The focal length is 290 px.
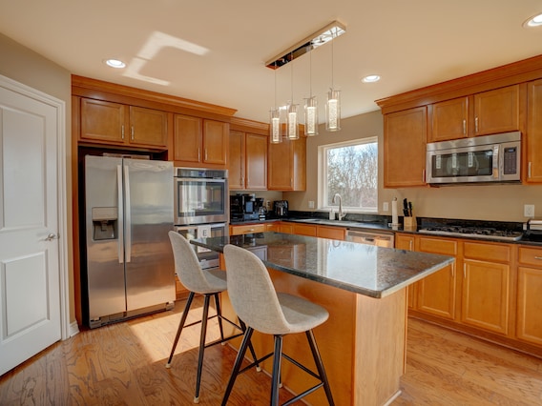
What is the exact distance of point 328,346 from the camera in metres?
1.62

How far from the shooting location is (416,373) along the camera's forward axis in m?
2.12

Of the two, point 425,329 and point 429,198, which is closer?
point 425,329

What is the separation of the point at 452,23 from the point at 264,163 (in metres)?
3.06

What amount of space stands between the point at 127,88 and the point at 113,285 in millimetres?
1992

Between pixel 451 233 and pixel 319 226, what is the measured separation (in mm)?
1528

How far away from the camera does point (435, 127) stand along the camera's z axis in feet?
10.1

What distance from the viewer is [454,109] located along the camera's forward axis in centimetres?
296

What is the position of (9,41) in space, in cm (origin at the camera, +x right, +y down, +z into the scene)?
(-187, -115, 202)

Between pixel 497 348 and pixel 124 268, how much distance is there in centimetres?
342

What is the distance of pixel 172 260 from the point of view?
3212 millimetres

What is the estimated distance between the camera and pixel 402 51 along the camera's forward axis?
91.3 inches

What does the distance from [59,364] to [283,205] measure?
3.64 metres

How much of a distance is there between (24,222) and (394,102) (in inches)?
146

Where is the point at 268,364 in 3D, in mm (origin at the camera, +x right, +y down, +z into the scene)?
(-20, 1126, 2044)

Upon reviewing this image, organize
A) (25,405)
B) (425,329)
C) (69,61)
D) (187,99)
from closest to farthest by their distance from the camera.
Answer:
(25,405), (69,61), (425,329), (187,99)

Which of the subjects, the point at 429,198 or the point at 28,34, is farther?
the point at 429,198

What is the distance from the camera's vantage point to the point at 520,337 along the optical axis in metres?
2.44

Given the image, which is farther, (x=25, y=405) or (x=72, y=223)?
(x=72, y=223)

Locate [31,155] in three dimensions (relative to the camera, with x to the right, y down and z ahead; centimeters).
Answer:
(-186, -37, 220)

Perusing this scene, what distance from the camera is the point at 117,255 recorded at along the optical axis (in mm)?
2835

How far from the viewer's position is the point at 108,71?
8.51ft

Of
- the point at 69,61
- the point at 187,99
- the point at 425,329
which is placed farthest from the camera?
the point at 187,99
